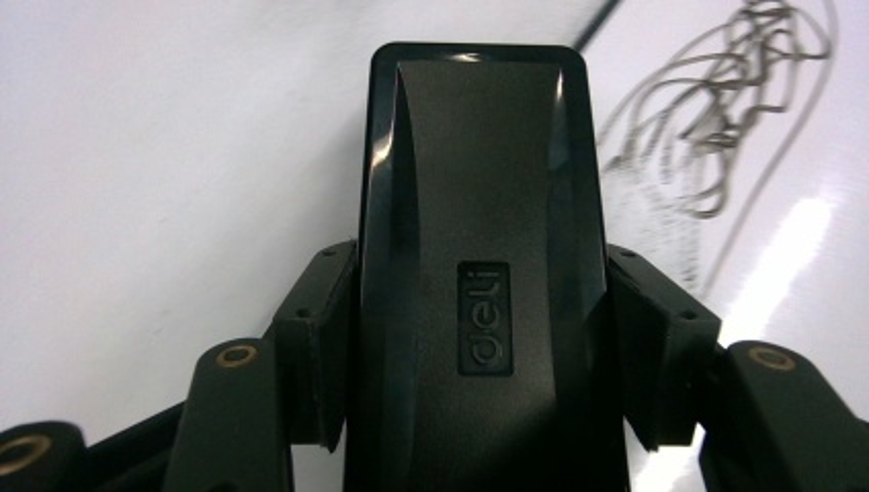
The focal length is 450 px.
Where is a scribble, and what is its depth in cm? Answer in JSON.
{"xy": [677, 130], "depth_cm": 12.8}
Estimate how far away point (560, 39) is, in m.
0.14
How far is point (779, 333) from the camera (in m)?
0.11
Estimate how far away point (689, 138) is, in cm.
12.7
